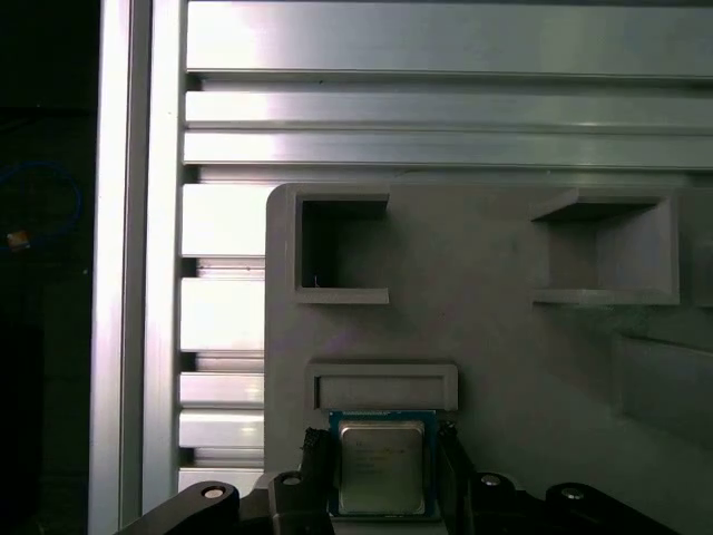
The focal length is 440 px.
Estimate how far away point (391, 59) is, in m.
0.189
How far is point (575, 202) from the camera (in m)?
0.148
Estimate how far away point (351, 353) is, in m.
0.178
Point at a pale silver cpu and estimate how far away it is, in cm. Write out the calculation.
Position in the image: (382, 451)
Endpoints: (341, 468), (422, 468)
Span in pixels = 422 − 341 = 81 px
Real span ≈ 2.6 cm
Depth = focal length × real span / span in pixels = 440 × 2.6 / 81 = 14.1 cm
